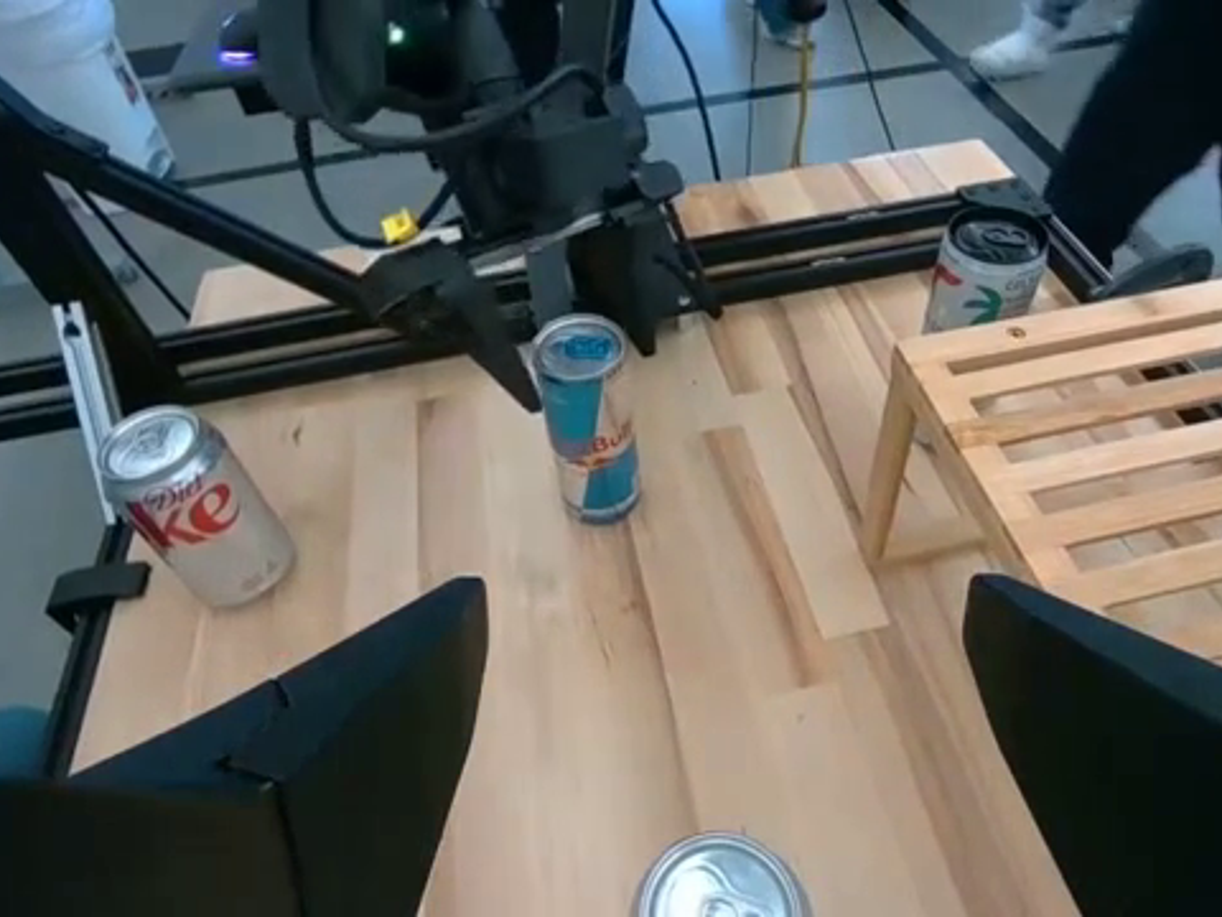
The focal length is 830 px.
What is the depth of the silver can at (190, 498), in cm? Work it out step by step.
Physical size ≈ 12.6 cm
Edge pixels: (127, 419), (264, 590)
Size in pixels = sqrt((264 - 127)^2 + (590 - 419)^2) = 219 px
Distance from the camera = focal length * physical size / size in pixels = 830 * 12.6 / 219 = 47.8 cm
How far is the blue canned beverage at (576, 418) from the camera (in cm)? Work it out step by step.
Physical size ≈ 4.8 cm
Edge pixels: (546, 422), (630, 413)
Size in pixels = sqrt((630 - 546)^2 + (422 - 413)^2) = 84 px
Distance from the camera = focal length * physical size / size in pixels = 830 * 4.8 / 84 = 47.4 cm
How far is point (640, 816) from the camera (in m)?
0.42
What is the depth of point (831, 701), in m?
0.45
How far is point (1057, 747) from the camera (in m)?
0.09
